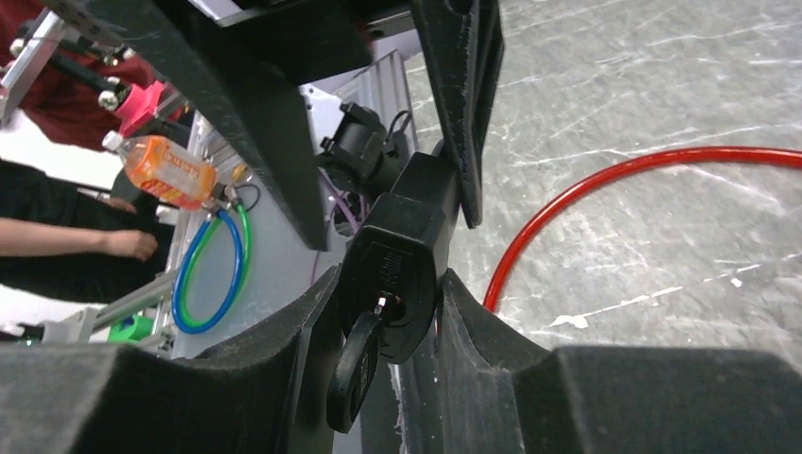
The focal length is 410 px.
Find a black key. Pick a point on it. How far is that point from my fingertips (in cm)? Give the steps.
Where the fingertips would meet: at (392, 276), depth ≈ 14.9 cm
Black key: at (355, 371), depth ≈ 10.0 cm
Forward = object depth - fingertip depth = 10.0 - 14.9 = -4.9 cm
Right of the fingertips ≈ -0.7 cm
Down from the fingertips ≈ 1.7 cm
Straight-line distance = √(forward² + right² + down²) = √((-4.9)² + (-0.7)² + 1.7²) = 5.2 cm
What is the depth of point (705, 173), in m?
0.379
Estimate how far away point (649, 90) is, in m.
0.445
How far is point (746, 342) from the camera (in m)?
0.311
